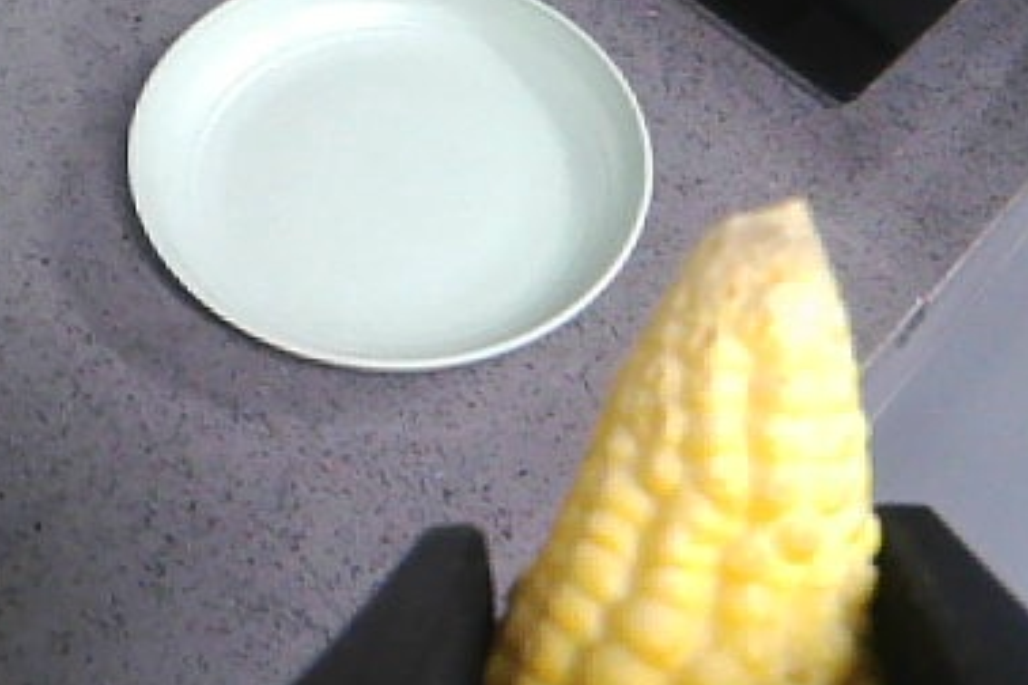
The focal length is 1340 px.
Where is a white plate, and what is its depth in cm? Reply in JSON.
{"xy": [392, 156], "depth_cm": 54.5}
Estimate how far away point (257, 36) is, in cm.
55.2
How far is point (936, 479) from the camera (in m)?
1.514
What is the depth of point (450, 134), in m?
0.558
